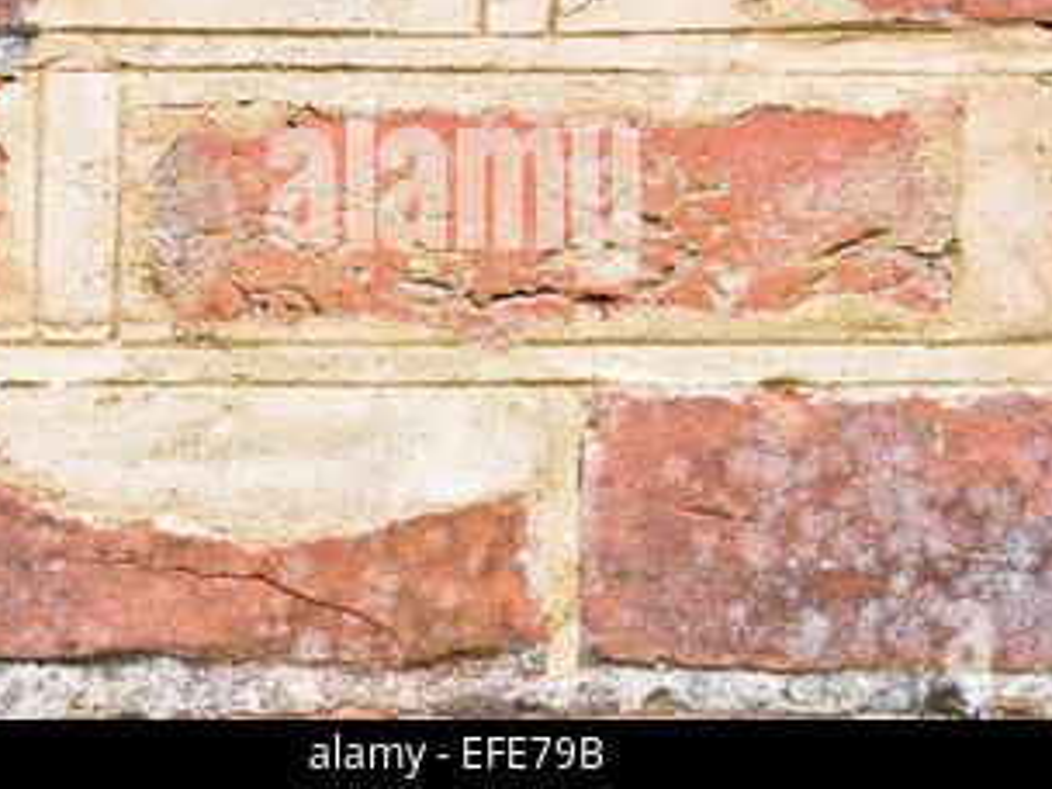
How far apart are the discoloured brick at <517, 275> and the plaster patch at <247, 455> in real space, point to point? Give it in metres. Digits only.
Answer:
0.078
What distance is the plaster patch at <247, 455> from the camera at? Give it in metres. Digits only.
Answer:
0.485
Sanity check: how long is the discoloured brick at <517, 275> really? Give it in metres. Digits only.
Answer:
0.190
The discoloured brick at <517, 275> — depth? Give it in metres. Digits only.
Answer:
0.484
